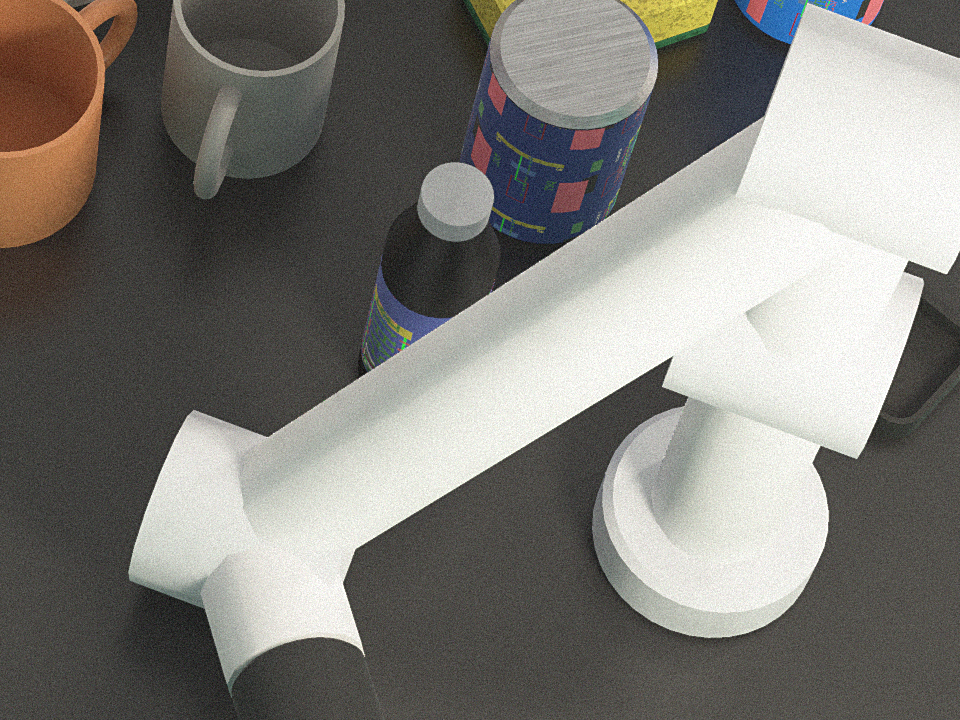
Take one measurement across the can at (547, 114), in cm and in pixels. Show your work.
Actual size ≈ 7.3 cm
Endpoints: (475, 96), (636, 137)
Size in pixels = √((636 - 475)² + (137 - 96)²) = 166 px
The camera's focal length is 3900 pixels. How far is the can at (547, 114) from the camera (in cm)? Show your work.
Distance from the camera = focal length × actual size / size in pixels = 3900 × 7.3 / 166 = 171.5 cm
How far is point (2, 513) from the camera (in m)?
1.67
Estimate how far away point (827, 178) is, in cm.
139.4
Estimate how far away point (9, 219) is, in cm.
170.8
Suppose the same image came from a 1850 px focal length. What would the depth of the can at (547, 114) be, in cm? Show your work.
Distance from the camera = focal length × actual size / size in pixels = 1850 × 7.3 / 166 = 81.4 cm
